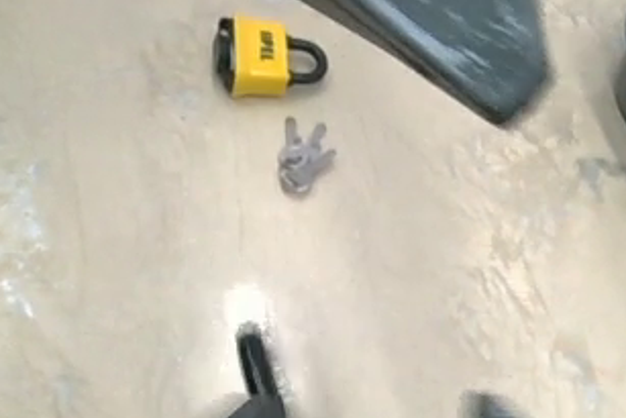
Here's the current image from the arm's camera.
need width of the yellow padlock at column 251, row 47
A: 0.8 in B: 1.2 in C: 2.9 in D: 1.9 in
D
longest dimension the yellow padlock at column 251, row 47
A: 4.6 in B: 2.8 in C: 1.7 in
B
